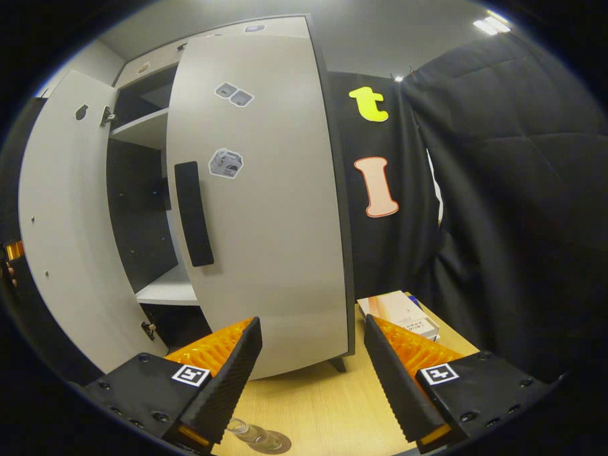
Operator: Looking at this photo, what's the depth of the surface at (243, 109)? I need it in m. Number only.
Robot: 0.282
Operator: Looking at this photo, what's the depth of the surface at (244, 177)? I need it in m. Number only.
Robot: 0.305
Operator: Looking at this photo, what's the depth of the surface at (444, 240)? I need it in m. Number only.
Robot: 0.930
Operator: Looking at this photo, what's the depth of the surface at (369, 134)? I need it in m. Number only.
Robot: 0.924
